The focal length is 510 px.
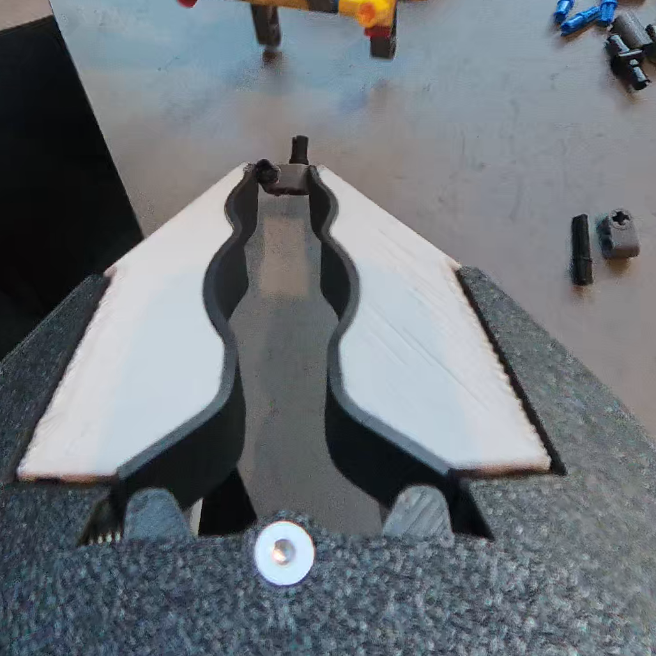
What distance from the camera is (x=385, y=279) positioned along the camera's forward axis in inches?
3.76

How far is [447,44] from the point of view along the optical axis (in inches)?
7.49

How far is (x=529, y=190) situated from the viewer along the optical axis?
17.8cm

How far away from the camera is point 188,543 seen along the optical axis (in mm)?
57

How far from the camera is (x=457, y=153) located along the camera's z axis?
182 millimetres

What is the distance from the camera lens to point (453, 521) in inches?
2.77

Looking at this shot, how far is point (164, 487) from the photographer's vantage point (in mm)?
70

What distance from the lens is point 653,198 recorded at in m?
0.17

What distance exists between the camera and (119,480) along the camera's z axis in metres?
0.07
